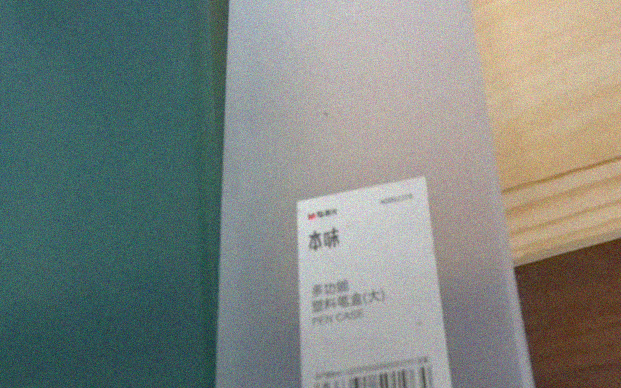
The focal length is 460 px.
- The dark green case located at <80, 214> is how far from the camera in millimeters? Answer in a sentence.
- From the lens, the dark green case located at <80, 214> is about 150 mm away.
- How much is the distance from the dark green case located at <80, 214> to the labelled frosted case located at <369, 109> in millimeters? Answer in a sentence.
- The Euclidean distance from the dark green case located at <80, 214> to the labelled frosted case located at <369, 109> measures 85 mm.
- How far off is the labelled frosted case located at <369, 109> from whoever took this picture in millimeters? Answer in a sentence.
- The labelled frosted case located at <369, 109> has a depth from the camera of 133 mm.
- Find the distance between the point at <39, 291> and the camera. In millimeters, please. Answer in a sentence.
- The point at <39, 291> has a depth from the camera of 145 mm.
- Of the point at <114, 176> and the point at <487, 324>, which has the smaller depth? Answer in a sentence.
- Of the point at <114, 176> and the point at <487, 324>, the shallower in depth is the point at <487, 324>.
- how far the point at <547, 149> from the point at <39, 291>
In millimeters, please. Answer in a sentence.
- Going straight from the point at <547, 149> to the point at <39, 291> covers 148 mm.
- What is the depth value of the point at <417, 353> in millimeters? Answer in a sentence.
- From the viewpoint of this photo, the point at <417, 353> is 96 mm away.
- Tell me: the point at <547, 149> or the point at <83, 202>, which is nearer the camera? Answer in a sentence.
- Of the point at <83, 202> and the point at <547, 149>, the one nearer the lens is the point at <547, 149>.
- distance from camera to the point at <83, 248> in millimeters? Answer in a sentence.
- The distance from the camera to the point at <83, 248> is 145 mm.
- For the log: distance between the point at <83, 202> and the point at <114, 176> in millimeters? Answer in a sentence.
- The direct distance between the point at <83, 202> and the point at <114, 176> works out to 11 mm.
